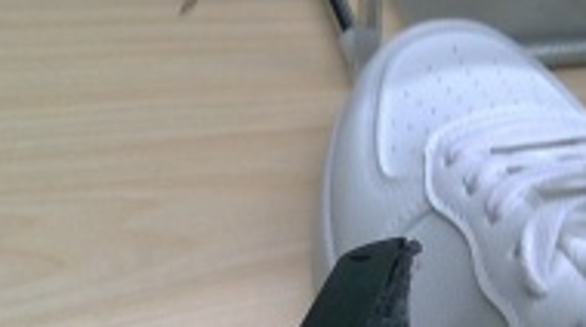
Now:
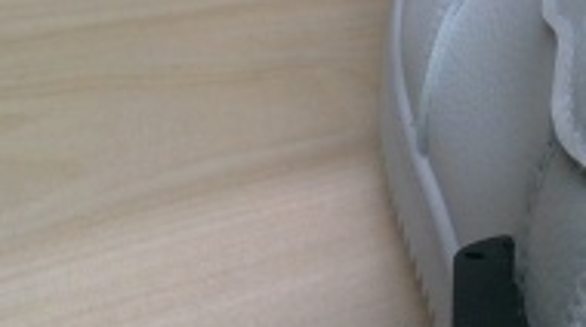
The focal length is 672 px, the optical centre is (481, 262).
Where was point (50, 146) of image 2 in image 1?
[174, 224]
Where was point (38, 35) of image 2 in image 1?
[170, 141]
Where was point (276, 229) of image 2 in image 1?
hidden
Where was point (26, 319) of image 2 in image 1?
out of view
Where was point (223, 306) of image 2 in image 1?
out of view
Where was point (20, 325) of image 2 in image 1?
out of view
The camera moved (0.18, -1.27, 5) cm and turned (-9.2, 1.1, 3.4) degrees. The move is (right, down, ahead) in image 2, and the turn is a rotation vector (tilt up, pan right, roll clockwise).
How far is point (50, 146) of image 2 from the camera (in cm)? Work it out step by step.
Same point in image 1: (174, 224)
Lens distortion: small
Corrected for the turn = (174, 224) rotated by (9.2, -1.1, -3.4) degrees = (147, 132)
Parallax in x = 147 − 50 = 97 px
Pixels from centre = 147 − 481 = -334 px
Depth = (focal length × move right − pixels from centre × move ahead) ÷ parallax = (672 × 0.18 − (-334) × 5) ÷ 97 = (120.96 − (-1670)) ÷ 97 = 1790.96 ÷ 97 = 18.5 cm
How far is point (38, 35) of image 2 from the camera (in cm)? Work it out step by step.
Same point in image 1: (170, 141)
Lens distortion: small
Corrected for the turn = (170, 141) rotated by (9.2, -1.1, -3.4) degrees = (131, 44)
Parallax in x = 131 − 38 = 93 px
Pixels from centre = 131 − 481 = -350 px
Depth = (focal length × move right − pixels from centre × move ahead) ÷ parallax = (672 × 0.18 − (-350) × 5) ÷ 93 = (120.96 − (-1750)) ÷ 93 = 1870.96 ÷ 93 = 20.1 cm
